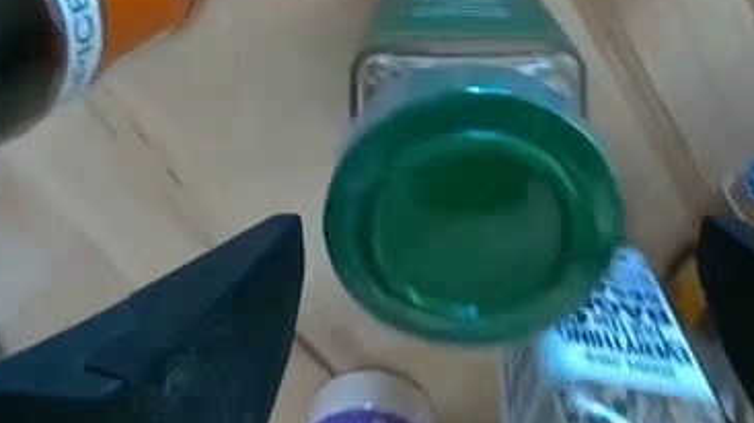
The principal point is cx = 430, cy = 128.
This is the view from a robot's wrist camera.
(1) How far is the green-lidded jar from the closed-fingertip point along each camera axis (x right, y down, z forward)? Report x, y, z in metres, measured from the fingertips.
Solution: (-0.006, -0.007, -0.009)
